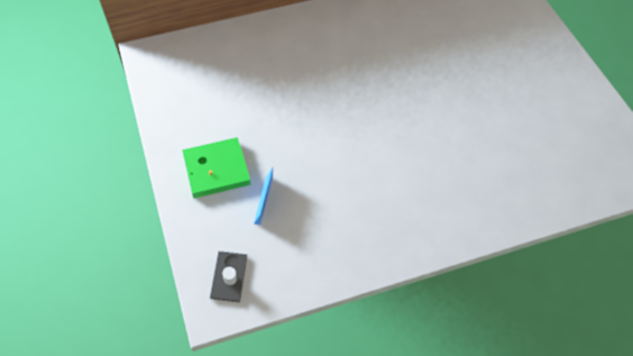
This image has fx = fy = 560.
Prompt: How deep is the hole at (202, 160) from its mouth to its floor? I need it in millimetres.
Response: around 14 mm

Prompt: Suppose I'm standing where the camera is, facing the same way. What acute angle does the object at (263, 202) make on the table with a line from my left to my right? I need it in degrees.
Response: around 79 deg

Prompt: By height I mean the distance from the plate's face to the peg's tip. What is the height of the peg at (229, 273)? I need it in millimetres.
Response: around 32 mm

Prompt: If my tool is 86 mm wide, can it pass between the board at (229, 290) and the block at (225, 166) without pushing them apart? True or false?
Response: true

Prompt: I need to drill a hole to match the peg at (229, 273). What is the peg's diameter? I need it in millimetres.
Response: around 23 mm

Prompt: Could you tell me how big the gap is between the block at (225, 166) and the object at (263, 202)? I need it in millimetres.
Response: around 26 mm

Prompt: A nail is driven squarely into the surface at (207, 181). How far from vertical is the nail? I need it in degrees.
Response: around 0 deg

